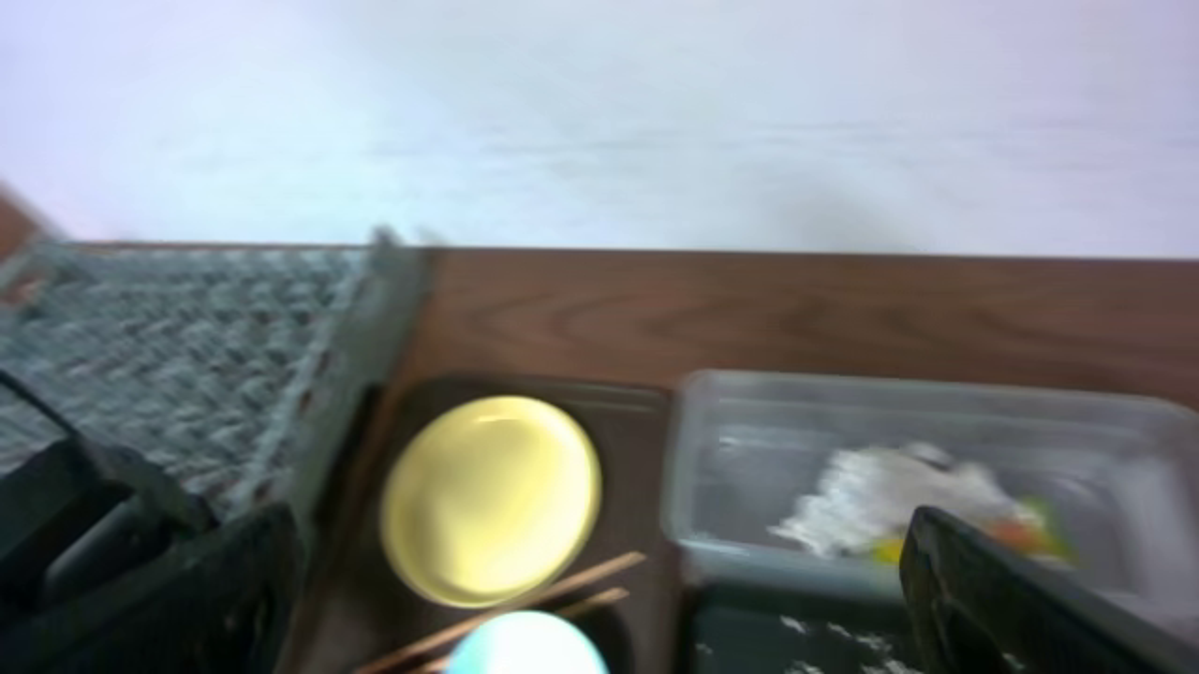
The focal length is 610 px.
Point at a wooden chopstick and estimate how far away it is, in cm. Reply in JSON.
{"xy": [630, 558], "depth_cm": 48.4}
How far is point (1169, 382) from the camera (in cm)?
48.6
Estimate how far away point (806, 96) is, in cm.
49.5
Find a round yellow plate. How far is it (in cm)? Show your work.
Position in the image: (493, 480)
Edges: (383, 501), (598, 501)
Size in the image = 598 - 383 = 215 px
Real size ~ 19.1 cm
Depth = focal length * real size / size in the image = 610 * 19.1 / 215 = 54.2 cm
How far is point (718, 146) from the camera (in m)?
0.550
